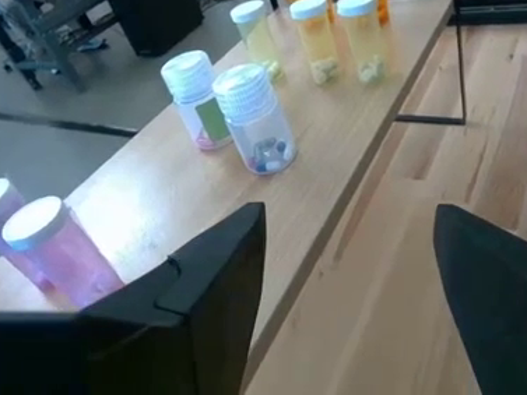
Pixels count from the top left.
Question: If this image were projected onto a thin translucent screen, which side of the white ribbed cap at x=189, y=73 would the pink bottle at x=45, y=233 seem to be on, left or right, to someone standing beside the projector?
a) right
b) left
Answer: b

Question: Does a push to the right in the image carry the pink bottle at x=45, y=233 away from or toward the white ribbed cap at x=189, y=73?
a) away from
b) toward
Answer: b

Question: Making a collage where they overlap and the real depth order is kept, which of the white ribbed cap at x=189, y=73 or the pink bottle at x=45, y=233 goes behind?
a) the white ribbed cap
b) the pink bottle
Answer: a

